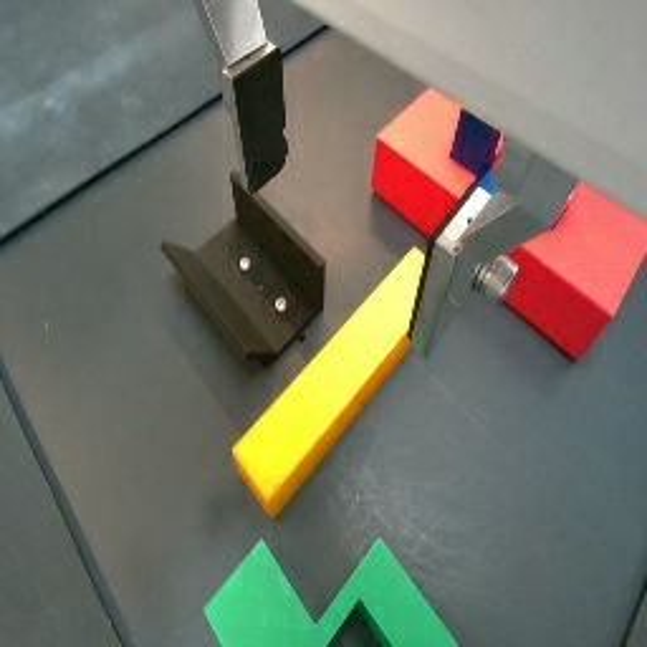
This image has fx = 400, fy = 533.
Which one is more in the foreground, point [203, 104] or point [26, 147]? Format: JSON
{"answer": "point [26, 147]"}
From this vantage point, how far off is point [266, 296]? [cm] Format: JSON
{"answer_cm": 35.8}
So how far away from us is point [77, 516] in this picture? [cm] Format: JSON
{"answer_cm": 28.3}
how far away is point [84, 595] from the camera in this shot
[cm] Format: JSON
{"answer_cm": 24.9}
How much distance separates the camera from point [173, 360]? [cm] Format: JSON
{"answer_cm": 33.8}
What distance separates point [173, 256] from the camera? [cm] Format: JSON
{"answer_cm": 33.8}
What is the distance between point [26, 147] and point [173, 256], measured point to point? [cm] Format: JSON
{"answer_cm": 20.7}
